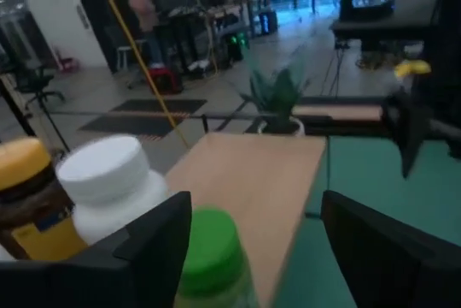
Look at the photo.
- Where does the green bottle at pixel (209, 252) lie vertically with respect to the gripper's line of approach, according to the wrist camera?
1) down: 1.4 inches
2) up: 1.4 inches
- 1) down: 1.4 inches
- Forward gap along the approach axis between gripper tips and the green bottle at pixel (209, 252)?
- 0.6 inches
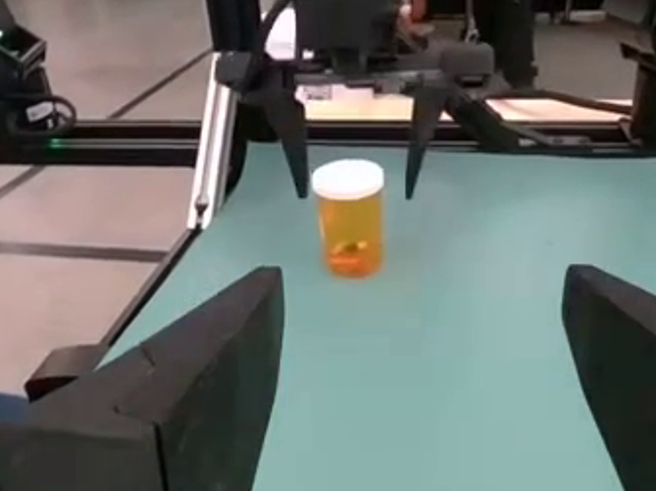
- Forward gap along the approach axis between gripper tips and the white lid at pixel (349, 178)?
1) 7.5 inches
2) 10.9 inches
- 2) 10.9 inches
